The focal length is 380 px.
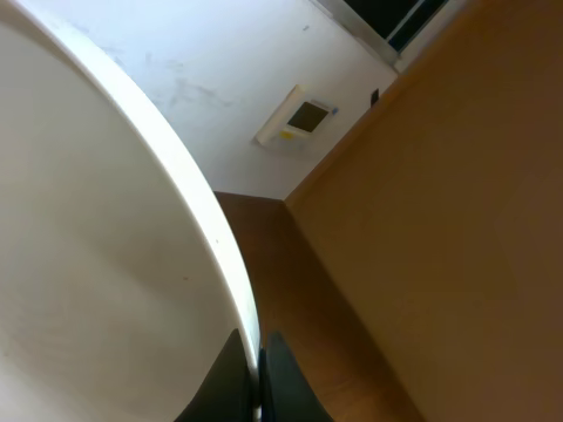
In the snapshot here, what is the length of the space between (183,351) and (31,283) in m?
0.058

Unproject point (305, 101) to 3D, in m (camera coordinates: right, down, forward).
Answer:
(0.041, -0.191, 0.666)

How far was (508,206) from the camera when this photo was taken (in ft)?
2.140

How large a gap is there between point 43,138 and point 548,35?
30.70 inches

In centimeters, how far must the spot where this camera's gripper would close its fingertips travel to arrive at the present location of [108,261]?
5.1

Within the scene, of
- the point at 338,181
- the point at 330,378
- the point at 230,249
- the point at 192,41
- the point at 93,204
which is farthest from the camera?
the point at 338,181

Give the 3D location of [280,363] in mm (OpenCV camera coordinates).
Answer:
(0, 30, 74)

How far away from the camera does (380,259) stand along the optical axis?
0.765 metres

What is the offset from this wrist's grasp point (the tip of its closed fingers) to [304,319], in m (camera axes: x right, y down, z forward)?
(0.045, 0.151, 0.560)

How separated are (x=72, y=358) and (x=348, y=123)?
744 mm

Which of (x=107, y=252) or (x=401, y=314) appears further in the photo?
(x=401, y=314)

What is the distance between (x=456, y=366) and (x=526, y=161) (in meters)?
0.364

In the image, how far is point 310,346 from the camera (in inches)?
24.20

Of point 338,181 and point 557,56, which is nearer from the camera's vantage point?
point 557,56

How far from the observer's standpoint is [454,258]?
2.270 ft

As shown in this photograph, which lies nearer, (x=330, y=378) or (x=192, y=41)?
(x=192, y=41)

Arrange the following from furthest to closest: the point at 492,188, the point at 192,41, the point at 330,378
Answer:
the point at 492,188, the point at 330,378, the point at 192,41

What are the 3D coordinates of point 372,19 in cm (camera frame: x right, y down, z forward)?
(16.2, -34.4, 69.0)

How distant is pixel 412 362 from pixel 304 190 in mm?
410

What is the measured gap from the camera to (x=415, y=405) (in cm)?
69.9

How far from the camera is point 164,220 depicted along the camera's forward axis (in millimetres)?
97

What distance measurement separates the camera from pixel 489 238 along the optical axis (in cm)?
66.4

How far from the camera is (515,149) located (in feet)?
2.139

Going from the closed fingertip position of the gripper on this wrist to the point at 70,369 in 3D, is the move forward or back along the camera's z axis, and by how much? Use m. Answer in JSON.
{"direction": "forward", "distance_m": 0.034}

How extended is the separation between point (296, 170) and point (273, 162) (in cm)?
8.3

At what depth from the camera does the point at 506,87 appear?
667mm

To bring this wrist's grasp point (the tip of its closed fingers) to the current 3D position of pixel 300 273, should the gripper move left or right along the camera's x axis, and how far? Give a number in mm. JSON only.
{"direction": "right", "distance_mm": 43}
